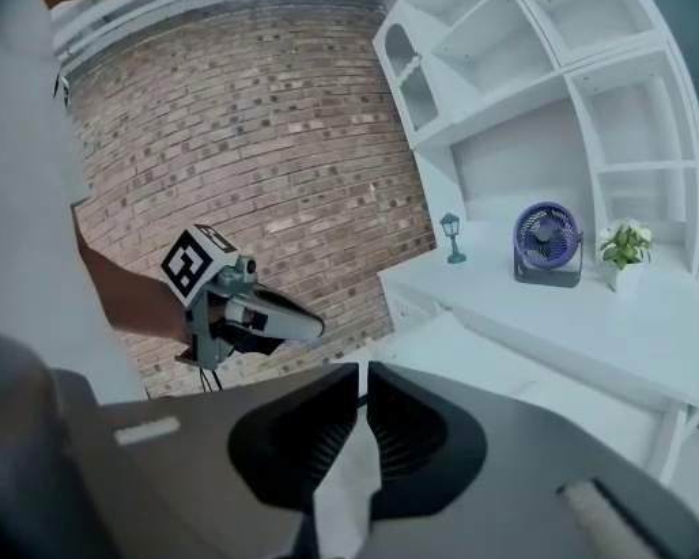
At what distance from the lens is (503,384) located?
1.120ft

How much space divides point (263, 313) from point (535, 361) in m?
0.541

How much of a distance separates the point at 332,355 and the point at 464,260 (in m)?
0.794

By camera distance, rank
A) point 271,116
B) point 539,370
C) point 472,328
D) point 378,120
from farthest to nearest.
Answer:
point 378,120 > point 271,116 > point 472,328 > point 539,370

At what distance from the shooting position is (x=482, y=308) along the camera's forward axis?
419 millimetres

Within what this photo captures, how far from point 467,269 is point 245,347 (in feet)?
2.180

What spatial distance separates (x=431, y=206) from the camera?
91.4 centimetres

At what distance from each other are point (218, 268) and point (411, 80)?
40.89 inches

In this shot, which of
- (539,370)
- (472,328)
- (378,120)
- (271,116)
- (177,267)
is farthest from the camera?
(378,120)

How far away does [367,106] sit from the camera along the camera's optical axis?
859 millimetres

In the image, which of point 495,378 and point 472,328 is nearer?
point 495,378

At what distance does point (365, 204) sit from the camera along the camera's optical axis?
37.88 inches

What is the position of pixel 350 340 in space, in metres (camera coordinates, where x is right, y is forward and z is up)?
(0.002, 1.077, -0.327)

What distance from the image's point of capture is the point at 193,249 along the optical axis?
0.584 feet

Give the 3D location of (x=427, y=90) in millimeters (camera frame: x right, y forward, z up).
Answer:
(335, 663, 840)

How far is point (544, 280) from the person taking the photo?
0.386m

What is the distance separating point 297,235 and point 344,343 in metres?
0.599

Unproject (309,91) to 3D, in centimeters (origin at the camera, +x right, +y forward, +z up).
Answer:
(-21.1, 76.5, 89.9)

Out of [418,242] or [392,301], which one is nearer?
[392,301]

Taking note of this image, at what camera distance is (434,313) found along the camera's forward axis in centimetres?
58.5

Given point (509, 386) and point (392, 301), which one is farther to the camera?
point (392, 301)

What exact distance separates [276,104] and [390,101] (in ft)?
1.994

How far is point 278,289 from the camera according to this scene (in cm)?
91.7
